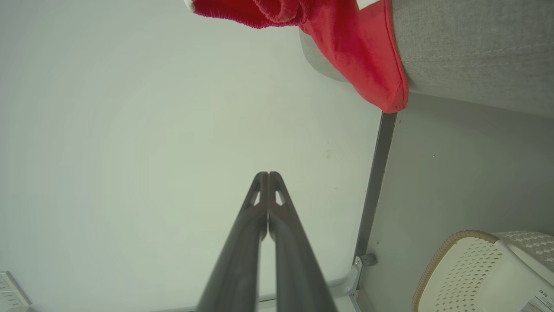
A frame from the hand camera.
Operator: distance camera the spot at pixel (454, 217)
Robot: ~48.5 centimetres
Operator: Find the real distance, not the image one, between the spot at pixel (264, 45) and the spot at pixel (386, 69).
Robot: ~37.9 centimetres
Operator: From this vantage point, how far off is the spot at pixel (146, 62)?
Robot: ~47.2 centimetres
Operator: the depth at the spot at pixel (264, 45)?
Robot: ~49.8 centimetres
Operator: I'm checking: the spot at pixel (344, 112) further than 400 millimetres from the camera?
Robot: yep
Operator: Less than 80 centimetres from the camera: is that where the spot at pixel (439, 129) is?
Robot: yep
